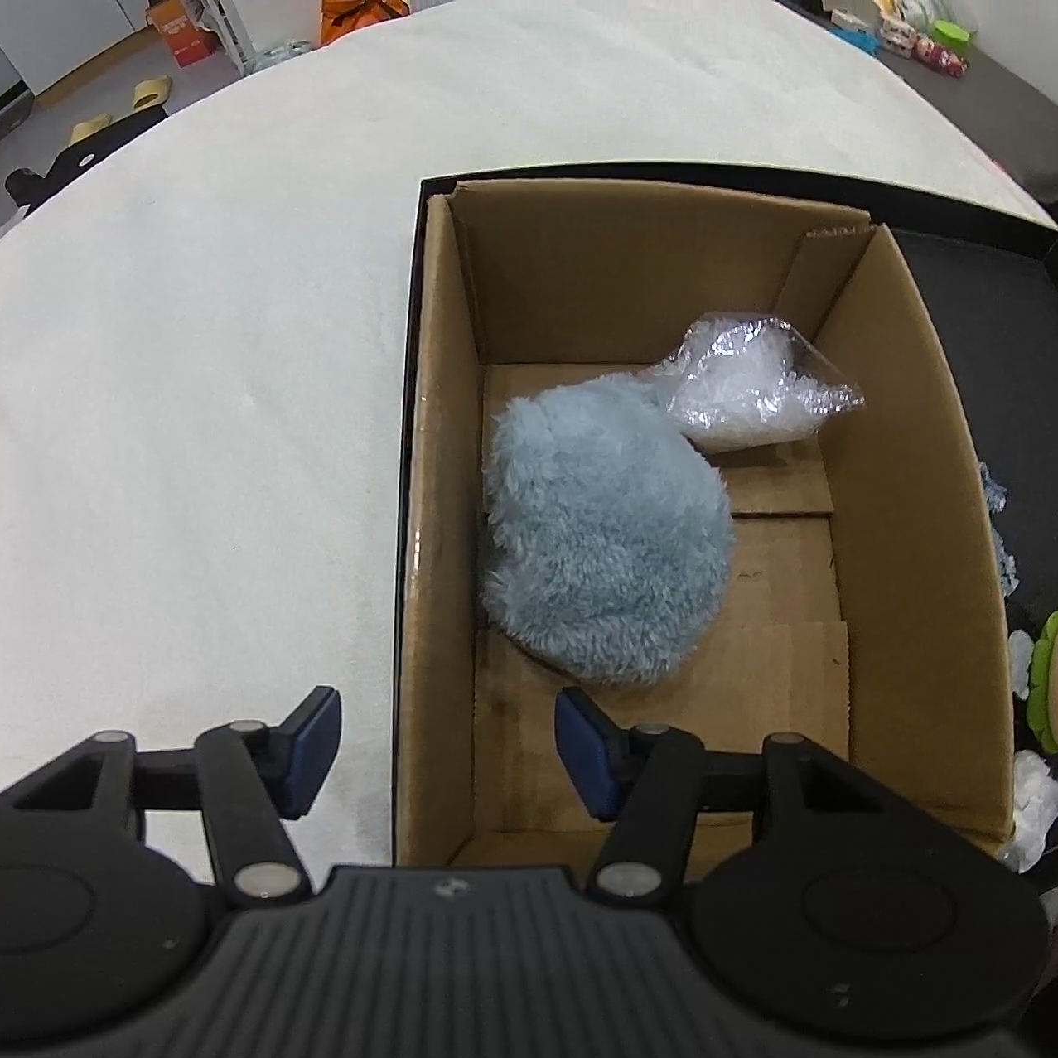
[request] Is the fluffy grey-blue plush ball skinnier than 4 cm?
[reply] No
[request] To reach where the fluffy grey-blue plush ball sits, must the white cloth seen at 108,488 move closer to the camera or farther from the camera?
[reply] Closer
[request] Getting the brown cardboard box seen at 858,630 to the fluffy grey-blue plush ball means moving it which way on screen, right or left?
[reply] Left
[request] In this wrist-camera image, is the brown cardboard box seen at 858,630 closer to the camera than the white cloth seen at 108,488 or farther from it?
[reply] Closer
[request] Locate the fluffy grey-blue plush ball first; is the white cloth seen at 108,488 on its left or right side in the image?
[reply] Left
